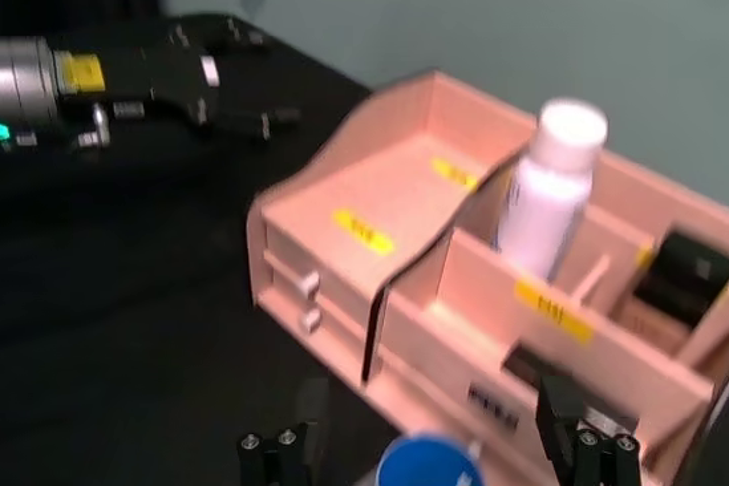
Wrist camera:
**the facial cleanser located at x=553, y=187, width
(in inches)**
1.6 in

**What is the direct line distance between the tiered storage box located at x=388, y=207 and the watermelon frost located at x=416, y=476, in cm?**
17.4 cm

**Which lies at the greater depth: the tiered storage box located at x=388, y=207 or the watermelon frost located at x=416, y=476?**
the tiered storage box

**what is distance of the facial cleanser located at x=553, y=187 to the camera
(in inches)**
10.6 in

